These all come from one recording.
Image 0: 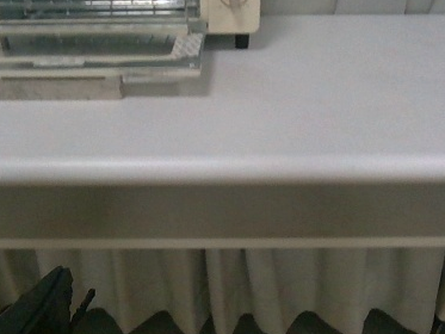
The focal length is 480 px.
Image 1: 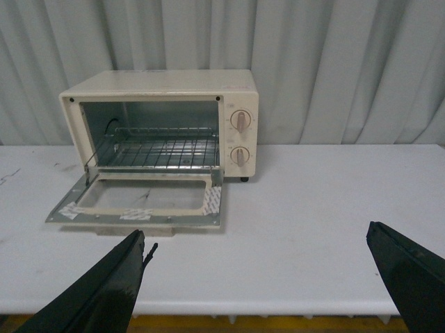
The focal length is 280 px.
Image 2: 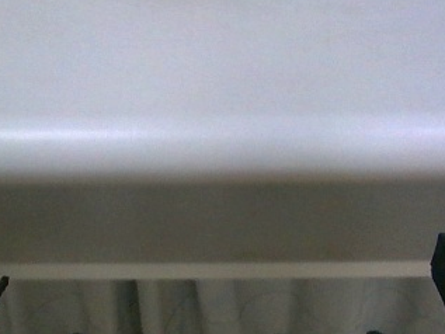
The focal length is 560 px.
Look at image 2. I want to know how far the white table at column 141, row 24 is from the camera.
Estimated at 328 mm.
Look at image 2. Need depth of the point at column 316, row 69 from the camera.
Looks like 286 mm.
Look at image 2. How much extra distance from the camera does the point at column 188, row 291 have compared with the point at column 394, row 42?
Close to 570 mm.
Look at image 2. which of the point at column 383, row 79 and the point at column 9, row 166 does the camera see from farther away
It's the point at column 383, row 79.
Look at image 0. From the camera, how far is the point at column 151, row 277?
931 mm.
